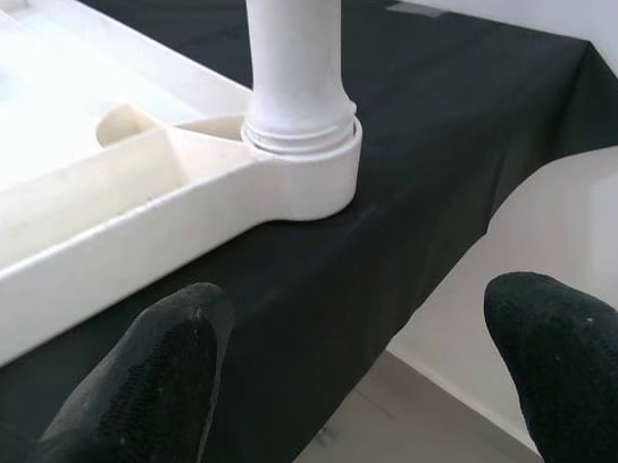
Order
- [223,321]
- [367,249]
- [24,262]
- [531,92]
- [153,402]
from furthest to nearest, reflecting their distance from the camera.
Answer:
[531,92] → [367,249] → [24,262] → [223,321] → [153,402]

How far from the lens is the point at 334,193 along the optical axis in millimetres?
267

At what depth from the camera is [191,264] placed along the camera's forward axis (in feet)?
0.810

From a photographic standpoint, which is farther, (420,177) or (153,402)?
(420,177)

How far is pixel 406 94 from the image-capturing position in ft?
1.286

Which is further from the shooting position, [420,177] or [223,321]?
[420,177]

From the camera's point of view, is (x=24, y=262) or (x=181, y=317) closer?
(x=181, y=317)

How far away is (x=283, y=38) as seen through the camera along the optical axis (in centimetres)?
21.5

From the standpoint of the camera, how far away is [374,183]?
0.296m

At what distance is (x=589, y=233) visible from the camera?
21.80 inches

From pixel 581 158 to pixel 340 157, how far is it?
40.0 centimetres

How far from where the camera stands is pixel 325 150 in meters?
0.247

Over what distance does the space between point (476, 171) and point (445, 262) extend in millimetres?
76

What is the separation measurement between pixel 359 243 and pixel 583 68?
14.00 inches

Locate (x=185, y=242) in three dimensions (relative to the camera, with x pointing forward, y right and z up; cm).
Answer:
(23.8, -6.2, -0.6)

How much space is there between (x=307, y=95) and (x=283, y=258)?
0.282 feet

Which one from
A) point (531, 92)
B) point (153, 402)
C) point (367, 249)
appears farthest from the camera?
point (531, 92)

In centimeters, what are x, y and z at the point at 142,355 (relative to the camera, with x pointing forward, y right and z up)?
(7.0, -2.5, -1.9)

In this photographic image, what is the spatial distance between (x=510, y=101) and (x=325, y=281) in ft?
0.830

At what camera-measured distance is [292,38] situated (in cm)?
21.5

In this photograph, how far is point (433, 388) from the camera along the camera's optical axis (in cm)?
91.5

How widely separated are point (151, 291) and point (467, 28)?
451 millimetres

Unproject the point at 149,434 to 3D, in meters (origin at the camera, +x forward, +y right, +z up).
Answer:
(0.063, -0.022, -0.028)
